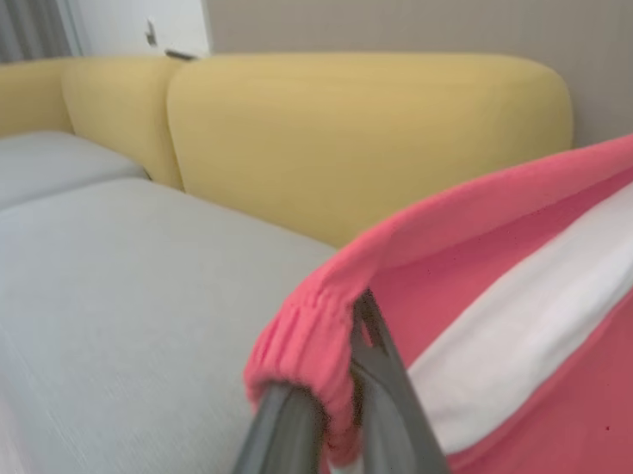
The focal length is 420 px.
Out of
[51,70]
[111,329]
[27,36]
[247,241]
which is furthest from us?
[27,36]

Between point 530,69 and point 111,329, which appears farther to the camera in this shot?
point 530,69

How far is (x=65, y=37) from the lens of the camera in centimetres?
289.5

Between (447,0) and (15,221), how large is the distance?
3.651 ft

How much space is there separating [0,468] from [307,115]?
94.4 centimetres

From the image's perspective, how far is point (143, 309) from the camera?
65.7 cm

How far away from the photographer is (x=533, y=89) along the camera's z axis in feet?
2.158

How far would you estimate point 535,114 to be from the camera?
0.651 meters

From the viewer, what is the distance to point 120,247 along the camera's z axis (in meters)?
0.858

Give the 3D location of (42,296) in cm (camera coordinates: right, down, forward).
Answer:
(-46.6, 10.2, 72.6)

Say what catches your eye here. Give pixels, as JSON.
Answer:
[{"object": "garment", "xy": [560, 362]}]

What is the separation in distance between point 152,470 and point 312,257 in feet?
1.480

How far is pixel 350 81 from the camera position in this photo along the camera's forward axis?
81.4 cm

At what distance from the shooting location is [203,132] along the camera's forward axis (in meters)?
1.239

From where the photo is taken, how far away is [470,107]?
63.4 centimetres

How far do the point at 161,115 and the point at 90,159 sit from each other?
1.322 feet

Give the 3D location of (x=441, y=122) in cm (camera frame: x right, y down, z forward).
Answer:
(19.7, -18.0, 66.2)

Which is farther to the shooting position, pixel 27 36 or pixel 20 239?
pixel 27 36
